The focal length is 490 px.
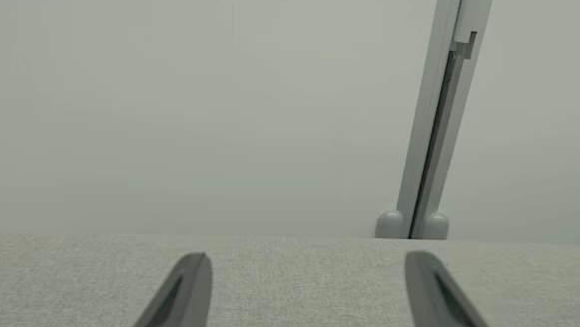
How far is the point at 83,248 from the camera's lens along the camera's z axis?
378mm

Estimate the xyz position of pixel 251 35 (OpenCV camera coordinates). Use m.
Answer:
(-0.048, -0.162, 0.658)

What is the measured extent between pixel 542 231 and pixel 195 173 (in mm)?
570

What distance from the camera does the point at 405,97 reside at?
0.694 metres

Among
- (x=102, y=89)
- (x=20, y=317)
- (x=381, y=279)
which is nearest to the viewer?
(x=20, y=317)

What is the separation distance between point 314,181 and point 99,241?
0.397 metres

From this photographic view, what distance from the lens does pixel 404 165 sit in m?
0.732

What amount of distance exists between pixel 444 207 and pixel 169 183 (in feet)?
1.395

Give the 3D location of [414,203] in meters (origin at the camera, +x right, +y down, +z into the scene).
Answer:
(0.197, 0.064, 0.762)

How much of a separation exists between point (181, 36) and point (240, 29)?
7.5cm

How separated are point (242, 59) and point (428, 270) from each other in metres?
0.602

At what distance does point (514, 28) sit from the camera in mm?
661

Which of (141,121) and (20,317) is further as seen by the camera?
(141,121)

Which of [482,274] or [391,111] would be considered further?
[391,111]

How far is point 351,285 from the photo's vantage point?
33.6 centimetres

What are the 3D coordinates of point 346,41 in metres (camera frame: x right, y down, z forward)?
(0.075, -0.158, 0.664)

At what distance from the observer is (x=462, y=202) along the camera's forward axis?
2.493 ft

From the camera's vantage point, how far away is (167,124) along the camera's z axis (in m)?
0.697

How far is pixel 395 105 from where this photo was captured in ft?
2.289

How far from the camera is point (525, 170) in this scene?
0.741 m

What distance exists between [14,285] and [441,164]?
0.590 meters

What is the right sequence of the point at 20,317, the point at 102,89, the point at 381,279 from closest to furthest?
the point at 20,317 < the point at 381,279 < the point at 102,89
